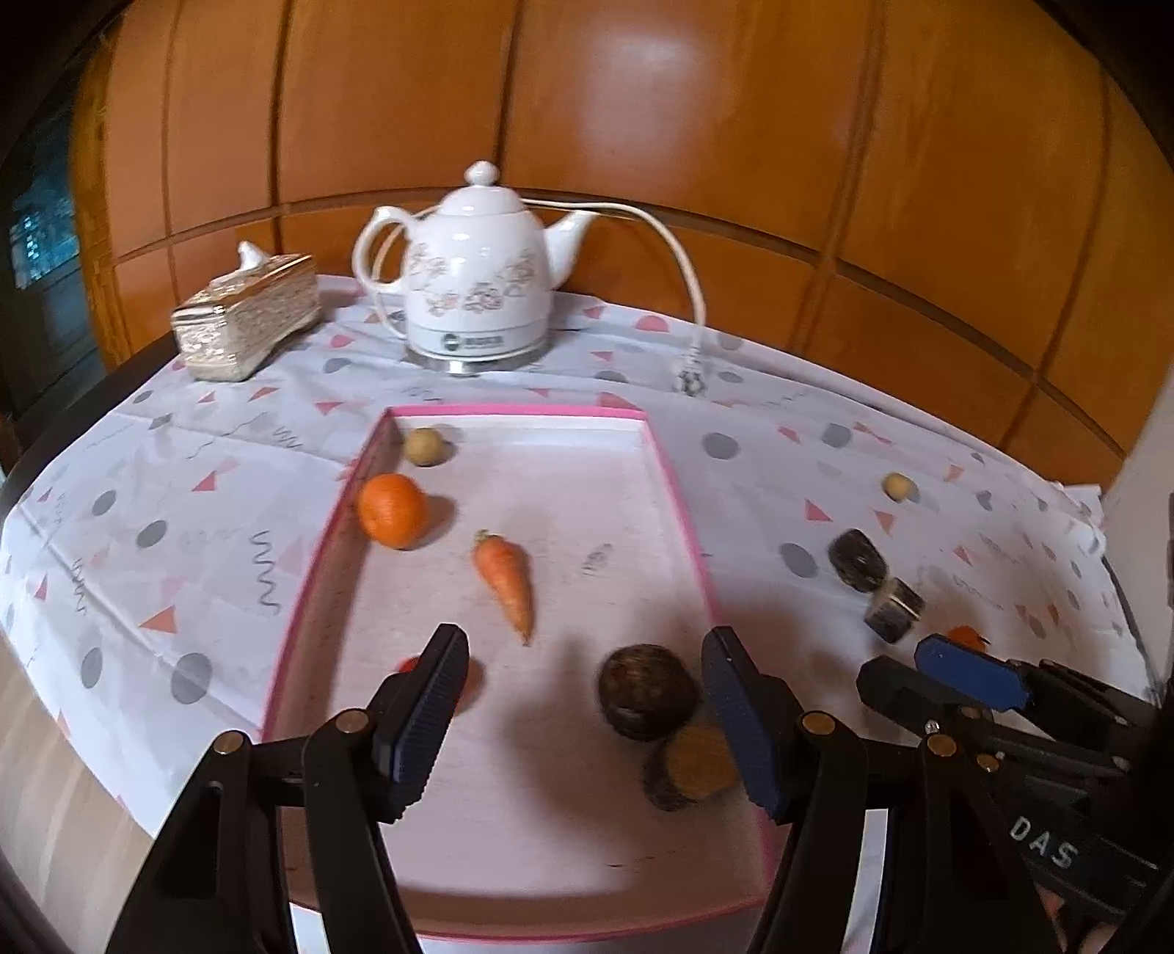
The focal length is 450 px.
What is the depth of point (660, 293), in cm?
47.1
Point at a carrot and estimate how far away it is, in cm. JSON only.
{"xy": [499, 561], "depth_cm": 21.7}
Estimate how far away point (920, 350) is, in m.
0.422
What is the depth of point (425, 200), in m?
0.445
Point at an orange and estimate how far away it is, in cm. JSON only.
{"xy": [393, 508], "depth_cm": 21.6}
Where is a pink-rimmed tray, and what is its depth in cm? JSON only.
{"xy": [536, 836], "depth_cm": 14.0}
